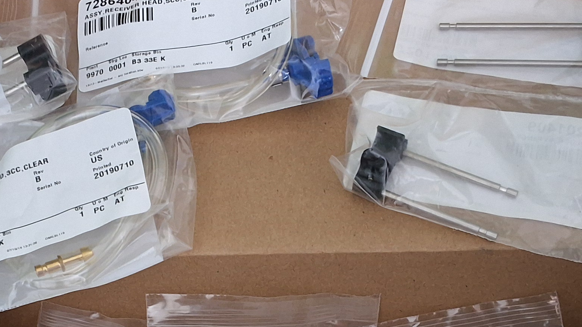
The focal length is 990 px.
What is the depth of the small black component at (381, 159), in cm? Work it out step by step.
Edges: (393, 130), (365, 193)
True size ≈ 2.7 cm
Apparent size = sqrt((393 - 365)^2 + (193 - 130)^2) = 69 px
Distance = focal length * true size / apparent size = 990 * 2.7 / 69 = 38.7 cm
